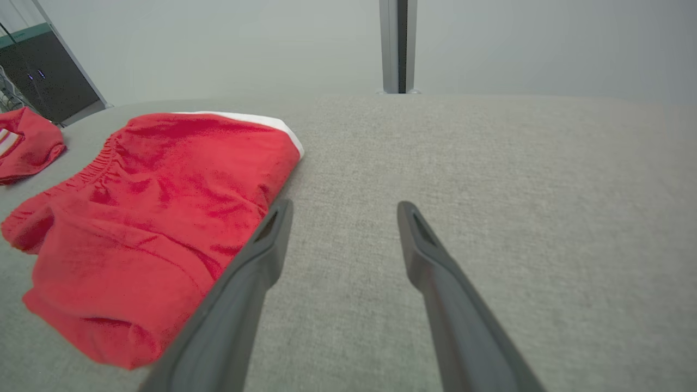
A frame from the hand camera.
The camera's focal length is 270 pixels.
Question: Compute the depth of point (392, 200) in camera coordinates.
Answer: around 18.9 centimetres

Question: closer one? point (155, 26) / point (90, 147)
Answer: point (90, 147)

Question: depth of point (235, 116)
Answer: around 22.0 centimetres

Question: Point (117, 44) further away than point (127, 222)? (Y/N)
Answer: Y

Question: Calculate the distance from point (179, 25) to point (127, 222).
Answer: around 72.2 centimetres

